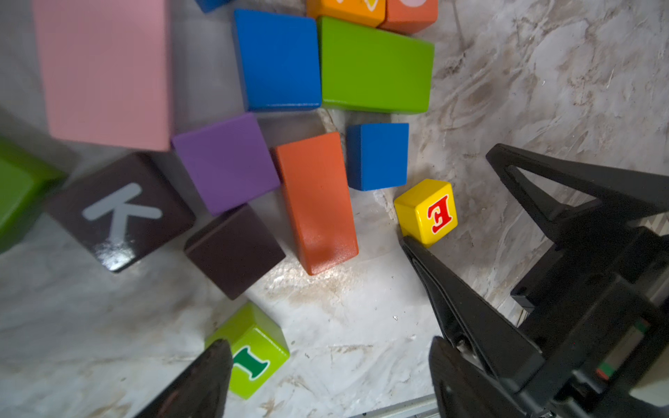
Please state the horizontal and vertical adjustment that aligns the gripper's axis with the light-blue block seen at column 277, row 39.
Getting the TCP in line with the light-blue block seen at column 277, row 39 takes 1.9 centimetres left and 10.3 centimetres up.
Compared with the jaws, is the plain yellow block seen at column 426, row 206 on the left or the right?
The side of the gripper that the plain yellow block seen at column 426, row 206 is on is the right.
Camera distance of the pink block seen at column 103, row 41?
The depth at the pink block seen at column 103, row 41 is 6.7 centimetres.
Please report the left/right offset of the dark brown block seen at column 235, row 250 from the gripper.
The left/right displacement of the dark brown block seen at column 235, row 250 relative to the tool tip is 3.9 centimetres left.
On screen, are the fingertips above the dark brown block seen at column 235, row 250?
No.
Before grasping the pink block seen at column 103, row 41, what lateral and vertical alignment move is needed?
Relative to where the gripper currently aims, the pink block seen at column 103, row 41 lies 6.4 centimetres left and 10.0 centimetres up.
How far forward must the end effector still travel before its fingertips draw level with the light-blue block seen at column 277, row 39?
The approach-axis offset between the TCP and the light-blue block seen at column 277, row 39 is 4.0 centimetres.
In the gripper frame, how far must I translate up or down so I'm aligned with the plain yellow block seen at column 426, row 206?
In gripper coordinates, the vertical delta from the gripper's pointing axis to the plain yellow block seen at column 426, row 206 is 3.4 centimetres up.
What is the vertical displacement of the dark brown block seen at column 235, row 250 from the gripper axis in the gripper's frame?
For the arm to point straight at the dark brown block seen at column 235, row 250, its up/down shift in the gripper's own frame is 3.4 centimetres up.
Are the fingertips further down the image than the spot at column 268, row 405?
No.
